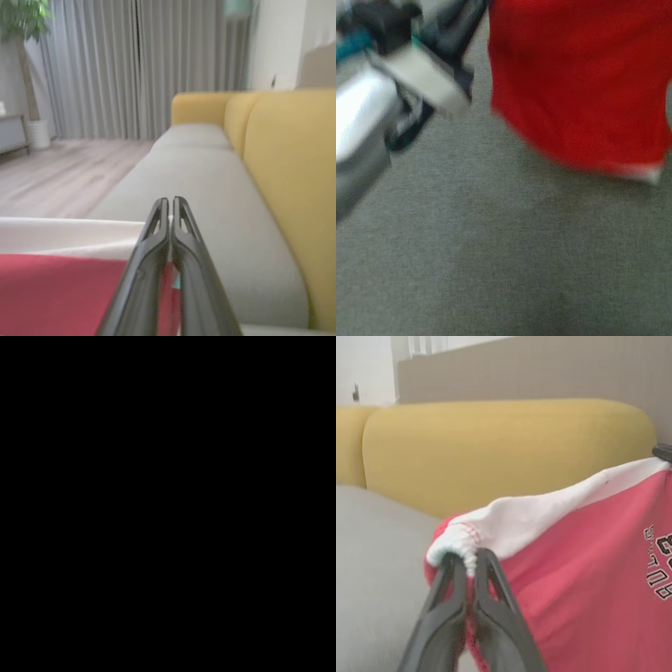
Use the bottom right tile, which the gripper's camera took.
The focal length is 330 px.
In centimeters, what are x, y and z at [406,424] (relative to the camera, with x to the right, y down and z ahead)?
(-34.8, -28.2, 118.6)

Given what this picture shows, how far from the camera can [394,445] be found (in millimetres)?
1234

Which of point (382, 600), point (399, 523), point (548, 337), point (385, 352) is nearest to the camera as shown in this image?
point (382, 600)

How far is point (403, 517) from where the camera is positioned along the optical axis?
0.954m

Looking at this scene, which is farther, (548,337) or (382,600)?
(548,337)

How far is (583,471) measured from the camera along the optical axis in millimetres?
711

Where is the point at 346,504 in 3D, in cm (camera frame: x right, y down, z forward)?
(-51.3, 0.1, 104.3)

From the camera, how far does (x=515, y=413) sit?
86.4 centimetres

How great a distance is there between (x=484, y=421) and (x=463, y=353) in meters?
0.589

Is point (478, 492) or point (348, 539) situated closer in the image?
point (348, 539)

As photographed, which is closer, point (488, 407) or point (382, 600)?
point (382, 600)

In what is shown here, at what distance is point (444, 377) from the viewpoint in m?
1.457

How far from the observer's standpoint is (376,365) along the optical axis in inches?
71.84

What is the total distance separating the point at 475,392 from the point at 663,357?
27.43 inches

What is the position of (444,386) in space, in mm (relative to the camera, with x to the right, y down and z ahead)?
(-259, -510, 1468)

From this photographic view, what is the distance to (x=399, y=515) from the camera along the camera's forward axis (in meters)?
0.980

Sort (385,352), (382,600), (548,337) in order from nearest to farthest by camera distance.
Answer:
1. (382,600)
2. (548,337)
3. (385,352)

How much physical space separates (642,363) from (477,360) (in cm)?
63.6

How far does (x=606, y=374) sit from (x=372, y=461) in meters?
0.963

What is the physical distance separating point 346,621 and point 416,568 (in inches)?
7.25

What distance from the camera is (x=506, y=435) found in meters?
0.843

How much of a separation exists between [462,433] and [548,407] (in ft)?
0.858

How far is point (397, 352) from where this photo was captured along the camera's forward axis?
5.529ft
